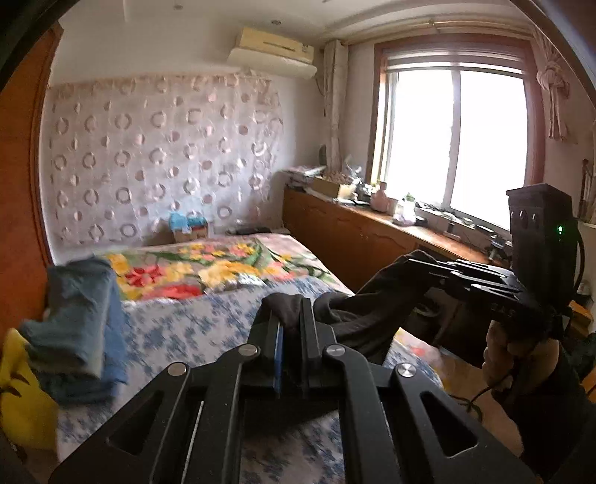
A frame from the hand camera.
1. Tell me the distance from the camera to the spot at (429,211). No need to be exact. Reply in plain English.
The spot at (429,211) sits about 5 ft away.
2. how far is the spot at (292,53) from the spot at (113,314) in real life
No need to be exact. Reply in plain English.
They're about 7 ft apart.
3. Find the bed and give the pixel.
(193,327)
4. What is the depth value of the long brown wooden cabinet seen at (353,238)? No need to be exact. Reply in plain English.
6 ft from the camera.
